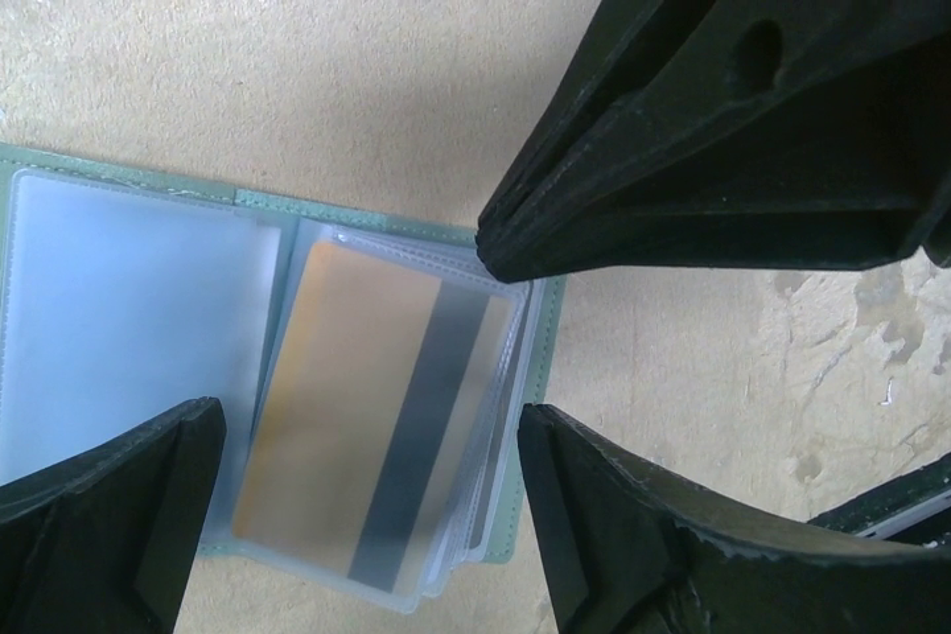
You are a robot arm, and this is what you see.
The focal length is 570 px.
> The tan-orange credit card, length end to end? Use a full sentence.
The span of the tan-orange credit card along its longest direction is 0.083 m.
> What's the tan-orange credit card's width? Use a full sentence.
Width-wise, the tan-orange credit card comes in at 0.054 m.
> How much distance lies between the tan-orange credit card at <392, 340> and the card holder at <140, 271>, point to point? Use a full sentence.
As the crow flies, the tan-orange credit card at <392, 340> to the card holder at <140, 271> is 0.065 m.
